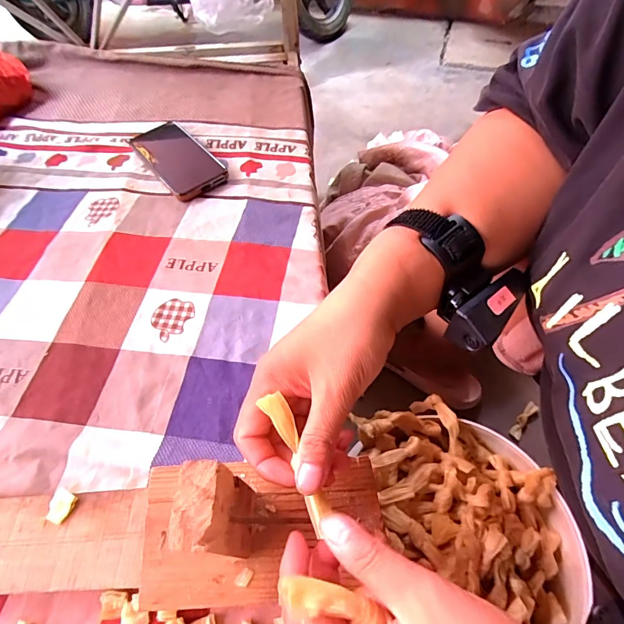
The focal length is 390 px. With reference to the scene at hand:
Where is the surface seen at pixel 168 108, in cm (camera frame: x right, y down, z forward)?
(-23.7, -33.6, 64.2)

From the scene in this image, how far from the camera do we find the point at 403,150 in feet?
2.646

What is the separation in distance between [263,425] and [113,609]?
178 mm

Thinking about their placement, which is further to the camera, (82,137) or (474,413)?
(474,413)

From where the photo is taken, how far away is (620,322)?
0.678ft

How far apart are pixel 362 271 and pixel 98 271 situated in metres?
0.333

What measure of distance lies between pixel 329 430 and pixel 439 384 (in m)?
0.539

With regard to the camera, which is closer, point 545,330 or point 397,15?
point 545,330

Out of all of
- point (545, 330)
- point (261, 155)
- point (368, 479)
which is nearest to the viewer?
point (545, 330)

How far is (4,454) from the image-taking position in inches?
13.04

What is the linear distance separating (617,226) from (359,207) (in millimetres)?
594

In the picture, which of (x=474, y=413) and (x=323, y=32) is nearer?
(x=474, y=413)

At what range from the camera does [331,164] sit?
1.131 meters

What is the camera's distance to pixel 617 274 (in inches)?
8.12

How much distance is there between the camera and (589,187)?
230mm

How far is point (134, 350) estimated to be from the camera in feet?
1.263

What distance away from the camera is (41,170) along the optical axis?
542mm

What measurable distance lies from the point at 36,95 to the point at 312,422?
744 millimetres

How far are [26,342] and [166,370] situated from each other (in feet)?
0.501

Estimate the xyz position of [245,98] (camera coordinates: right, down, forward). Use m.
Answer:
(-0.110, -0.349, 0.636)

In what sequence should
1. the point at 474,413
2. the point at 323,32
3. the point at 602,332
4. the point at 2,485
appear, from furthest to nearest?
the point at 323,32
the point at 474,413
the point at 2,485
the point at 602,332

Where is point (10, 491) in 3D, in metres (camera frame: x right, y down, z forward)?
(-0.245, 0.146, 0.315)

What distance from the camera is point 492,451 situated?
0.462 metres
